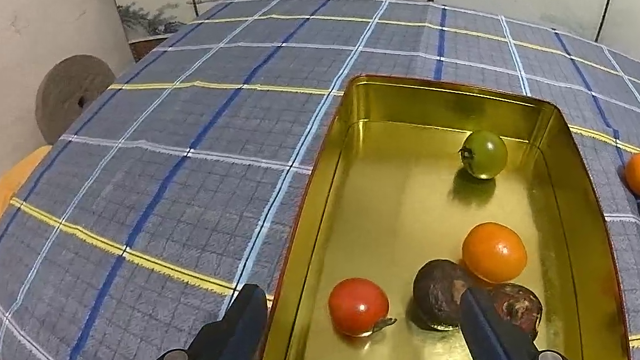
Question: If the red tomato at x=358, y=303 tows the orange at x=494, y=253 behind it, which way is the pair heading in the image, left or right?
Answer: Left

Question: With x increasing toward the image's left edge, which of the dark brown fruit at x=516, y=303 or the red tomato at x=358, y=303 has the larger x?
Answer: The red tomato

Question: A curtain is raised over the photo from its bottom edge. Which of the dark brown fruit at x=516, y=303 or the green tomato at x=485, y=155 gets covered first?
Answer: The dark brown fruit

Question: Compared with the left side of the image, does the right side show more or less of the dark brown fruit at x=516, y=303?
Answer: More

Question: Say the orange at x=494, y=253 is blown leftward. Does it drift toward the middle or the edge of the image?
Answer: The middle

